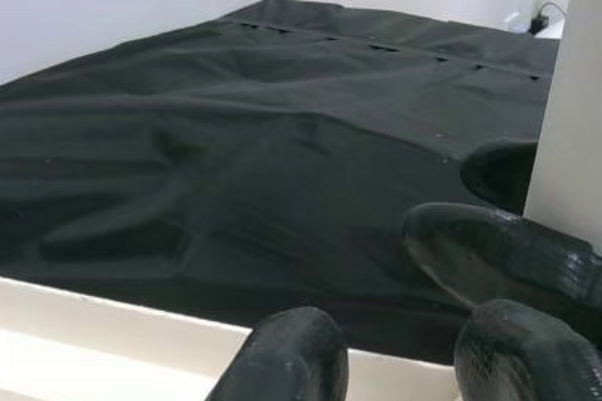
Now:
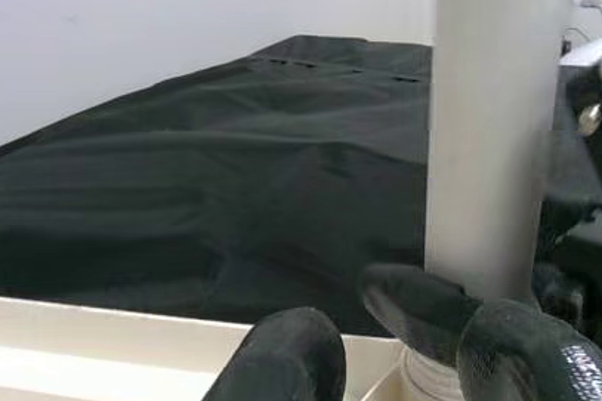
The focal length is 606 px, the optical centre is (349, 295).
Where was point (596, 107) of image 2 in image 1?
moved
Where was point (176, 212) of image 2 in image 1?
[139, 184]
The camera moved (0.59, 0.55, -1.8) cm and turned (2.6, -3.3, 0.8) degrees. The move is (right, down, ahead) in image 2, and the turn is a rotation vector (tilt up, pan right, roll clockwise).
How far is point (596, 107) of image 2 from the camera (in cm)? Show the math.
Same point in image 1: it moved, so can't triangulate
Estimated depth: about 14.1 cm
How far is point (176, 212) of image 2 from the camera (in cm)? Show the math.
Same point in image 1: (139, 184)
Lens distortion: small
Without the rotation = (139, 184) rotated by (-2.6, 3.3, -0.8) degrees = (177, 217)
Parallax in y = 217 - 212 = 5 px, too small to triangulate
Estimated depth: about 40.6 cm
